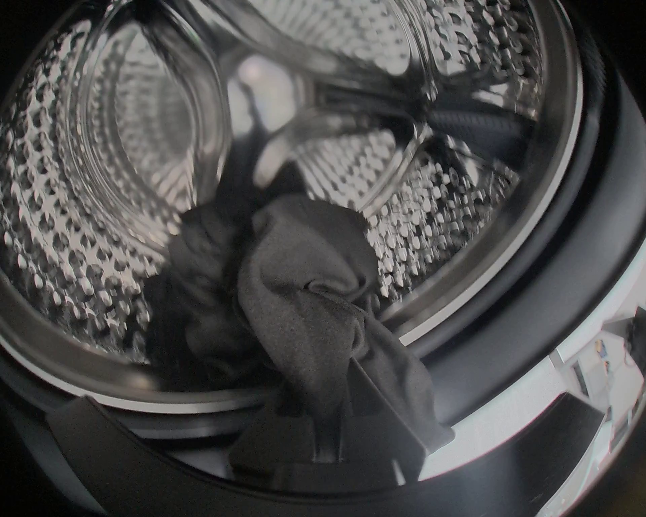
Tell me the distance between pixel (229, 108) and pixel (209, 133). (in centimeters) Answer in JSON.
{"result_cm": 3.2}
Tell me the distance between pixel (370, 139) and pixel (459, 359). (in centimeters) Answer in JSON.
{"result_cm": 29.3}
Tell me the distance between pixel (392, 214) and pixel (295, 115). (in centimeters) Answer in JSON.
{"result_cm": 21.5}
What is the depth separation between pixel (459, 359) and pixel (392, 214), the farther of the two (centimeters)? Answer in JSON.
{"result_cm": 19.1}
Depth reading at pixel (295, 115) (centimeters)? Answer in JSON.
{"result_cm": 15.4}
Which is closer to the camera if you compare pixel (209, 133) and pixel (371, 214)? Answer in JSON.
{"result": "pixel (209, 133)"}
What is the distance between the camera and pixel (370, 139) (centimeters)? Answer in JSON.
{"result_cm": 23.3}
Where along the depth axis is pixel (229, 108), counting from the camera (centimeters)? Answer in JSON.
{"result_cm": 12.3}
